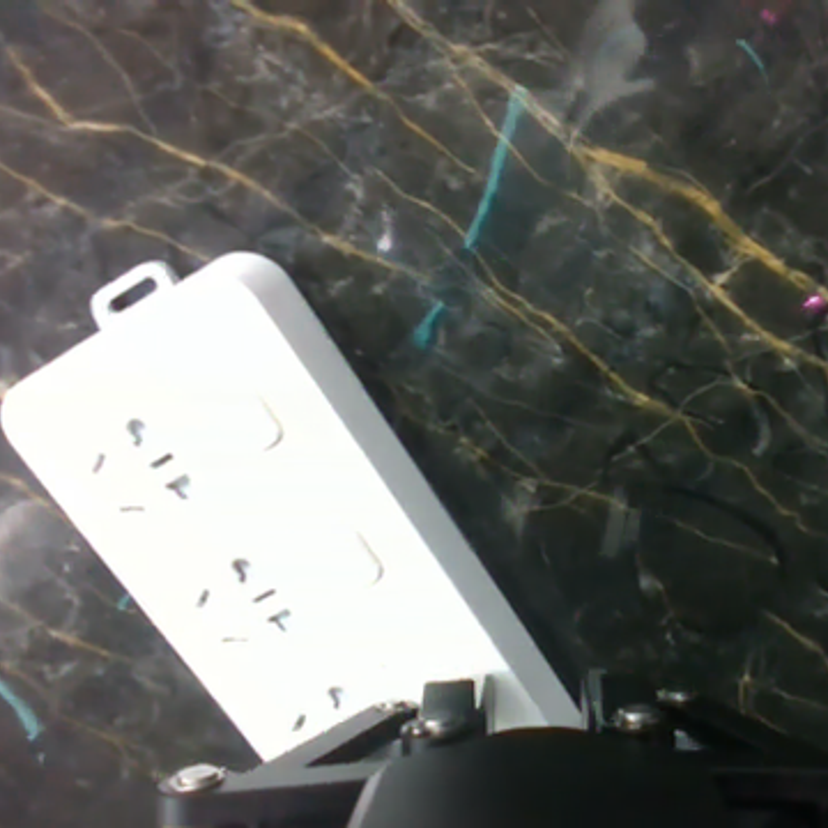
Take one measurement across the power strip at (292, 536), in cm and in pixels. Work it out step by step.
True size ≈ 7.7 cm
Opposite edges: (156, 627), (411, 458)
Apparent size = √((411 − 156)² + (627 − 458)²) = 306 px
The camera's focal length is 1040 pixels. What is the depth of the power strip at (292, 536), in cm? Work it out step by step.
Depth = focal length × true size / apparent size = 1040 × 7.7 / 306 = 26.2 cm
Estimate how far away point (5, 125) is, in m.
0.254
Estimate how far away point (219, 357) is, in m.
0.237
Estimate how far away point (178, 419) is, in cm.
24.3
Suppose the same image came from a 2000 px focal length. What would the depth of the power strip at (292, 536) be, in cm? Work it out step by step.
Depth = focal length × true size / apparent size = 2000 × 7.7 / 306 = 50.3 cm
